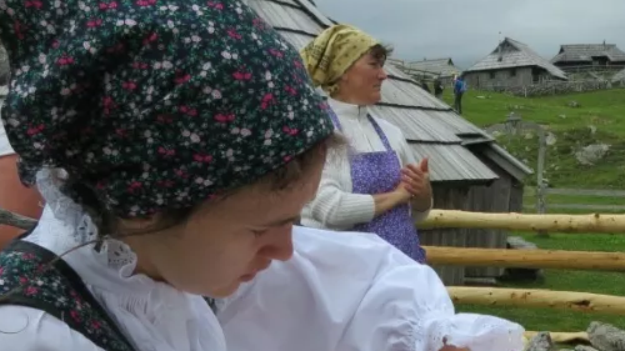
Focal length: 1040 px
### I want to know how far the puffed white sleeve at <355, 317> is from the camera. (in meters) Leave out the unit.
1.289

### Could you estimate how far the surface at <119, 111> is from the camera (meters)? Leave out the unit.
0.813

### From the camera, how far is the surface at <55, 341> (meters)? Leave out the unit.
0.835

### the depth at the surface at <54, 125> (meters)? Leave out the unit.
0.814

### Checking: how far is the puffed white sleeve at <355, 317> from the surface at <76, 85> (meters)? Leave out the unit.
0.549

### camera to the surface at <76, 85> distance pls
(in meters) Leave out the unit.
0.801

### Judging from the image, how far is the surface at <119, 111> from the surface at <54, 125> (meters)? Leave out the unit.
0.052

